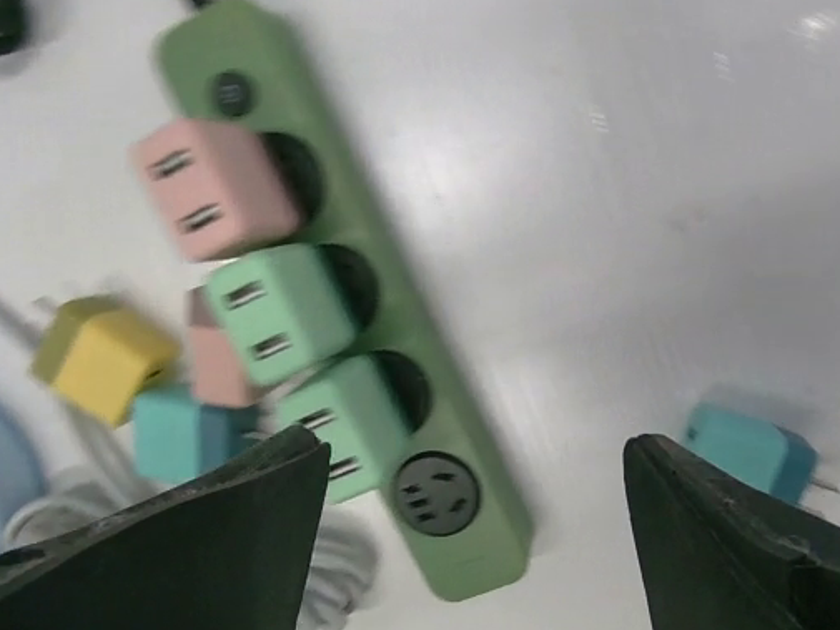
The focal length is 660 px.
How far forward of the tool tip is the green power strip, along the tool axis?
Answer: 3.3 centimetres forward.
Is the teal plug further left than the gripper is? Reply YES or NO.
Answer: NO
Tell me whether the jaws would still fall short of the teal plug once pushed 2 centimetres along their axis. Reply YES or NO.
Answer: YES
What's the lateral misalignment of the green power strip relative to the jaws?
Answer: Estimate: 0.3 centimetres to the right.
